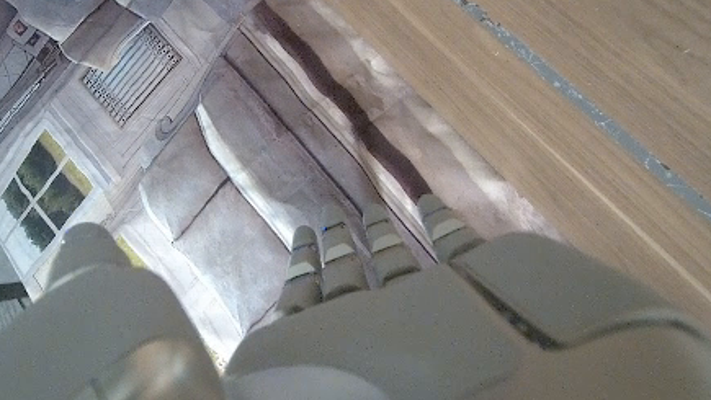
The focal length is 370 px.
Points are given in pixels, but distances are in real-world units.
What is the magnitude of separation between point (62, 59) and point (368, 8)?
2.240ft

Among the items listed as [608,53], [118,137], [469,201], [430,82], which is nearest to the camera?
[608,53]

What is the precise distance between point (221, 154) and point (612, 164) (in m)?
0.496

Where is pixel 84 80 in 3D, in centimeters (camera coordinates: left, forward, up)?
(56.6, 70.4, 22.9)

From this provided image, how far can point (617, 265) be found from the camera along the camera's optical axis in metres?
0.489

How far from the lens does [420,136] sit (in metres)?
0.605

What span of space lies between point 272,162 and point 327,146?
0.301ft

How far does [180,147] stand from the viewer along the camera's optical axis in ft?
1.975

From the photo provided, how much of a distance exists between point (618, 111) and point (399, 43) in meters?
0.298

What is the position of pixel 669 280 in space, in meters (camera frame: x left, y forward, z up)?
(-0.314, 0.412, -0.075)

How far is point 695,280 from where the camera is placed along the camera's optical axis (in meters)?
0.376

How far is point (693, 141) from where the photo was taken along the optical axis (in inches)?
10.35

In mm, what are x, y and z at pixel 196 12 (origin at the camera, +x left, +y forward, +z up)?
(317, 701, 343)

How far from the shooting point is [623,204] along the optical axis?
0.379 metres

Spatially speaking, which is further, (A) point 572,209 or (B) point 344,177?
(B) point 344,177

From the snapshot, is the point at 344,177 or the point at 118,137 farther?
the point at 118,137

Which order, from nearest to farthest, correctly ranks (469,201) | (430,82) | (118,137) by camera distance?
(430,82), (469,201), (118,137)

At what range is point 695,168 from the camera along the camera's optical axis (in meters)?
0.279

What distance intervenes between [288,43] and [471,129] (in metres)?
0.325

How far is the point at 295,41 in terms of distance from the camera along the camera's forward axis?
0.621 meters

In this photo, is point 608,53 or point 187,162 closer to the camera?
point 608,53

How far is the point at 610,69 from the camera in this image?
10.72 inches

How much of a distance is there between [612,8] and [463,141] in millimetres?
360
